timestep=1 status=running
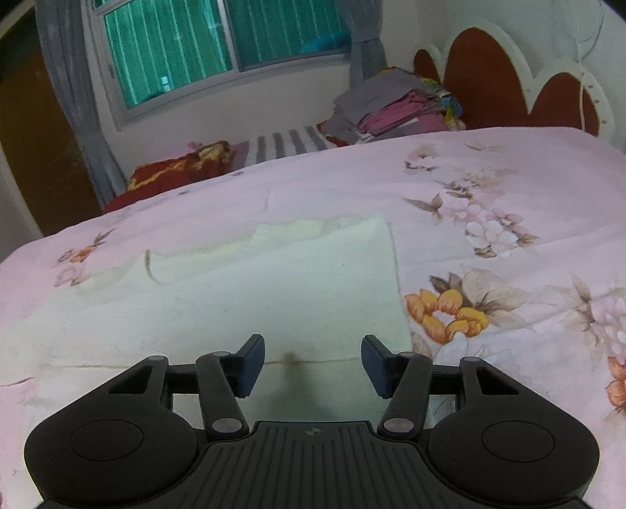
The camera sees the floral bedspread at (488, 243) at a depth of 25cm.
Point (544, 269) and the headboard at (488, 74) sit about 121cm from each other.
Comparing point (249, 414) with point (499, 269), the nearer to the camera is point (249, 414).
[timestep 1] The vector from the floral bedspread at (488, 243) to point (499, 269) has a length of 4cm.
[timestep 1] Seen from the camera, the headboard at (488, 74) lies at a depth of 88cm.
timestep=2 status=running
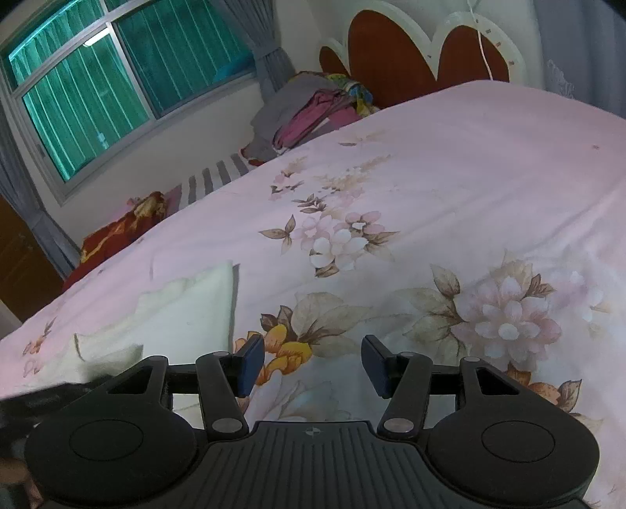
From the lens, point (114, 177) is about 149cm away.
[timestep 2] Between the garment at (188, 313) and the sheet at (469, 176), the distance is 35cm.
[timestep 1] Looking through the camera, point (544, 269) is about 21cm away.
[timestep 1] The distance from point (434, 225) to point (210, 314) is 23cm.
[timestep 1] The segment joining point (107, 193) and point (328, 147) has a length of 145cm.
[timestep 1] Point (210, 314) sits 24cm from the camera.
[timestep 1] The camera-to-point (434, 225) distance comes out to 28cm.
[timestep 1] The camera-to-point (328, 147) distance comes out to 128cm.
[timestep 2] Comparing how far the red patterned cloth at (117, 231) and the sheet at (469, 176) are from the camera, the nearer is the sheet.
